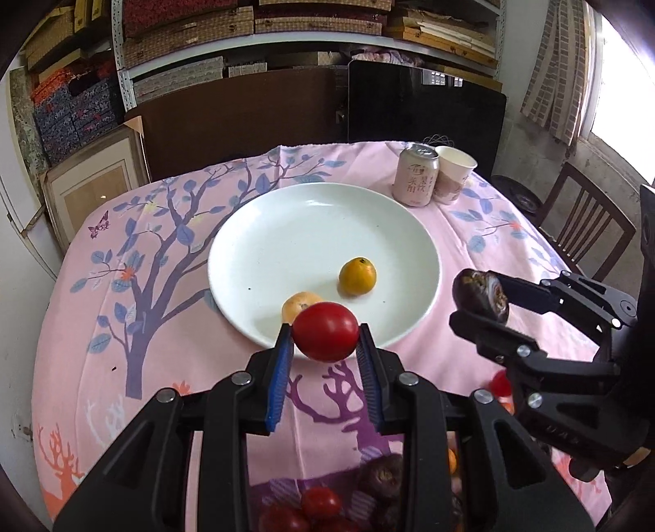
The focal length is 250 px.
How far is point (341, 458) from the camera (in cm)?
16.2
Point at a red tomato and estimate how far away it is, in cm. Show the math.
Pixel: (326, 330)
Endpoints: (292, 332), (359, 332)
Apparent size = 359 - 292 = 67 px
Physical size ≈ 3.0 cm
Distance = focal length * physical size / apparent size = 250 * 3.0 / 67 = 11.2 cm
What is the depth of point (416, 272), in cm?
27.1
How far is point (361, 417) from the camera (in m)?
0.185
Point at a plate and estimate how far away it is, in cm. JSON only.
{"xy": [287, 229], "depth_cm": 32.3}
